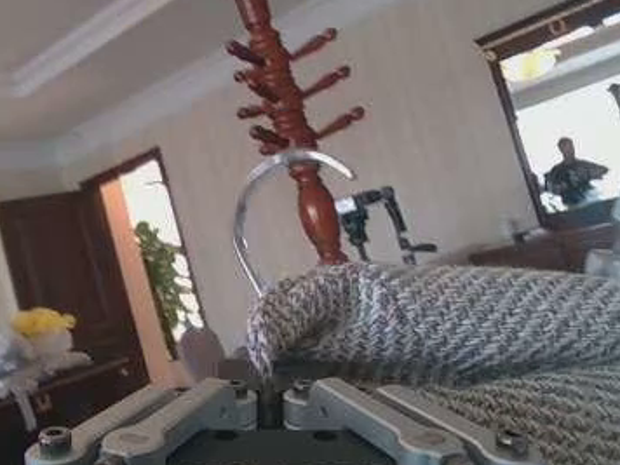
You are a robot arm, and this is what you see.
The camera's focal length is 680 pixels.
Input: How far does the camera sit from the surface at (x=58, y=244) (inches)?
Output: ~195.7 inches
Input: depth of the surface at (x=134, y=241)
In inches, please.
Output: ~206.4 inches
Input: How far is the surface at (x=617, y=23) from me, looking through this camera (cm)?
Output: ~323.1 centimeters
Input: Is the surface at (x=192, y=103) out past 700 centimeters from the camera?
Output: no
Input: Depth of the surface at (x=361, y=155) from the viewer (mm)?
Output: ~4007 millimeters
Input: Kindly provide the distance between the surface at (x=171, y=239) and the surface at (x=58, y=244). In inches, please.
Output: ~34.4 inches
